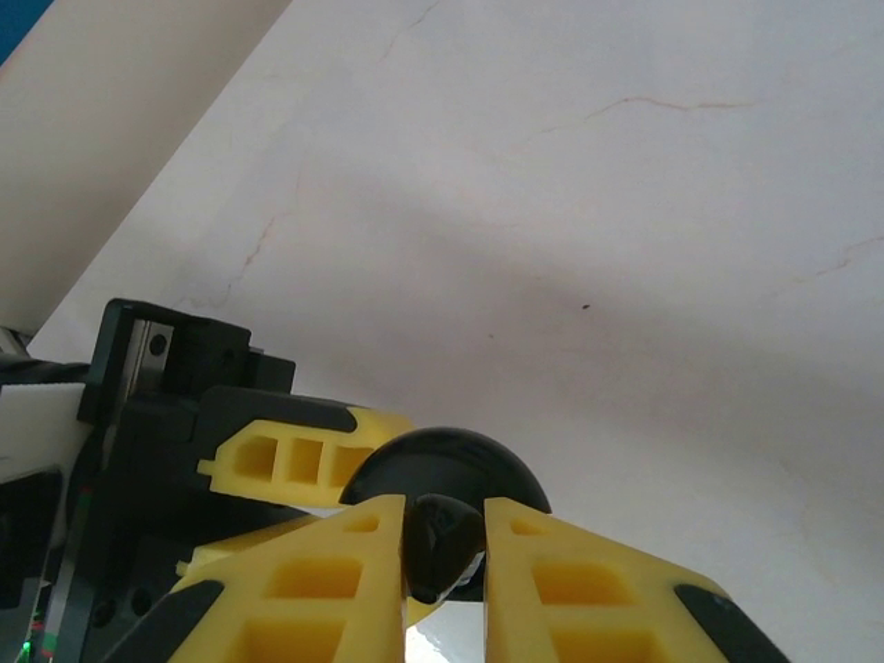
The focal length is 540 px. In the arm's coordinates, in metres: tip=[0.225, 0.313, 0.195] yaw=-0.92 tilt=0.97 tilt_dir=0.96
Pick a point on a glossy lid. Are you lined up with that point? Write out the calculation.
Glossy lid: pixel (442, 470)
Spot straight below the gripper: (446, 526)
Error right in the image ~ -0.007 m
Error up in the image ~ 0.013 m
Image right, in the arm's axes = (cos(yaw), sin(yaw)) = (cos(-0.92), sin(-0.92)) = (0.606, -0.796)
Image up, in the arm's axes = (-sin(yaw), cos(yaw)) = (0.796, 0.606)
Move = error right * image right + error up * image up = -0.007 * (0.606, -0.796) + 0.013 * (0.796, 0.606) = (0.006, 0.013) m
New position = tip + move = (0.225, 0.313) + (0.006, 0.013) = (0.231, 0.326) m
Distance to move = sqrt(0.006**2 + 0.013**2) = 0.014 m
Lined up (within 0.02 m)? 0.014 < 0.02, so yes
